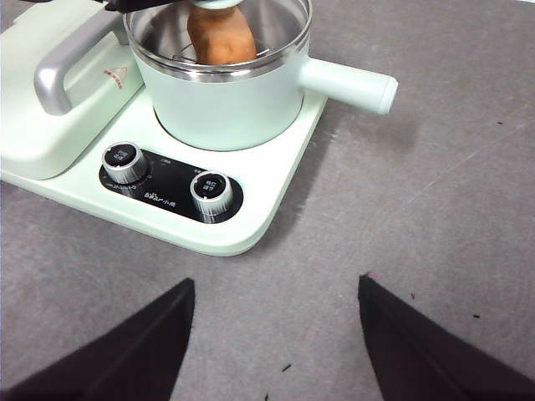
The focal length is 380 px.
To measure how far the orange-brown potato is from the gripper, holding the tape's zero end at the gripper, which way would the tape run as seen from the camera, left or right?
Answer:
Left.
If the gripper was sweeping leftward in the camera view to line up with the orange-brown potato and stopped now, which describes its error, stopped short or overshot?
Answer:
Stopped short.
